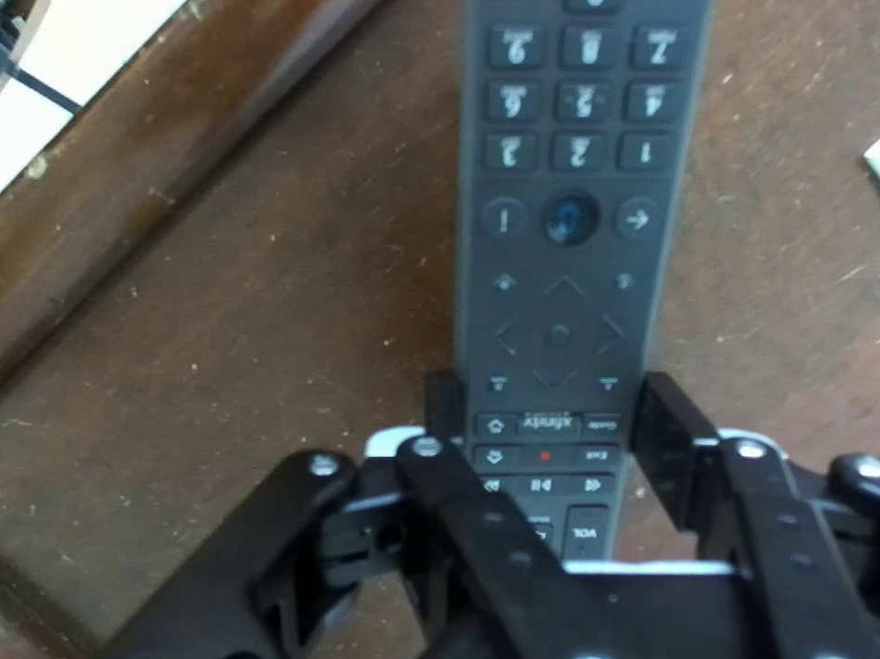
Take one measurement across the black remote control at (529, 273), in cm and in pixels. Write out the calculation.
Physical size: about 4.4 cm
Edge pixels: (458, 270), (660, 280)
Size in pixels = sqrt((660 - 458)^2 + (280 - 270)^2) = 202 px
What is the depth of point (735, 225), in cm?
22.3
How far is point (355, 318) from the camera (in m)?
0.228
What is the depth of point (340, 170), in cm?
21.9
